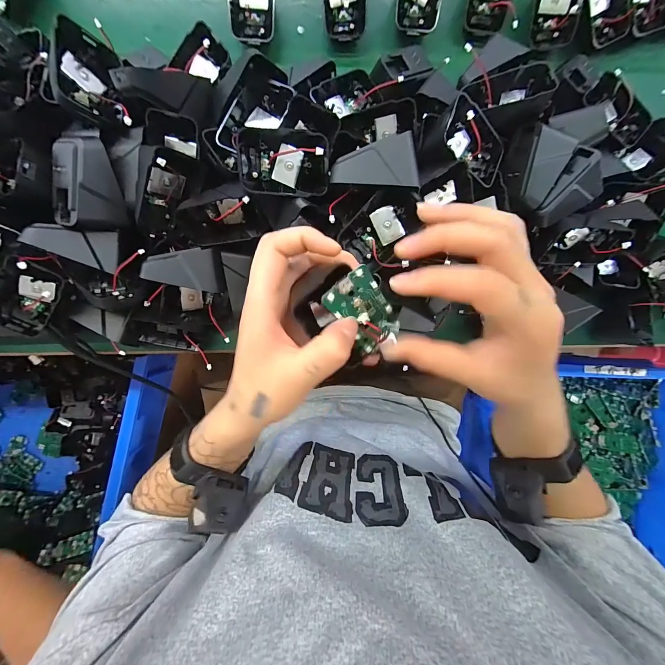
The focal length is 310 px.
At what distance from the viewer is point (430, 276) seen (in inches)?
6.22

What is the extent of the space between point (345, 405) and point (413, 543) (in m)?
0.199

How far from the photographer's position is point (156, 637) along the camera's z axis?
0.595ft

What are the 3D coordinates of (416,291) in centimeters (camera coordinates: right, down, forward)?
(4.3, -2.1, 16.1)

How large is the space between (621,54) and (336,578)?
57.9 cm

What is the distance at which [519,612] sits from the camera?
17.8 cm

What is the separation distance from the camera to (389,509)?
0.251 metres

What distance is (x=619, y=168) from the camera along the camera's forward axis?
31.6cm

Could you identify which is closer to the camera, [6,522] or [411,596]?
[411,596]

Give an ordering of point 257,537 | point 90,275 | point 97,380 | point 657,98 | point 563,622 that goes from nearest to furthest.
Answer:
point 563,622 < point 257,537 < point 90,275 < point 657,98 < point 97,380

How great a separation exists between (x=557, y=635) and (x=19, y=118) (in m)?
0.492

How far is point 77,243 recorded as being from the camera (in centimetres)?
25.2

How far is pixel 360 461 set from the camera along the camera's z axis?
30.2cm

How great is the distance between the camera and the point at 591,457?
23.61 inches

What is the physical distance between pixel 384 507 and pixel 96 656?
0.194m

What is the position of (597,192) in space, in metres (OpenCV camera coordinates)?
(0.240, -0.126, 0.283)

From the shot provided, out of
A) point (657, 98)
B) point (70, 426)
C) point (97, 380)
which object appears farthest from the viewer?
point (70, 426)

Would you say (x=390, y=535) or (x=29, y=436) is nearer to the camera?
(x=390, y=535)

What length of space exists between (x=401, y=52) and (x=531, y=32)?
155 millimetres

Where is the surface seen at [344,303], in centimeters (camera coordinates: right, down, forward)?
(0.7, -1.7, 18.5)

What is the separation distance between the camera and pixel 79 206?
0.238 m

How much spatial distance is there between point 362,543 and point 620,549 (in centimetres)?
20.5

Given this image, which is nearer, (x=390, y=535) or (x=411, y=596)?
(x=411, y=596)
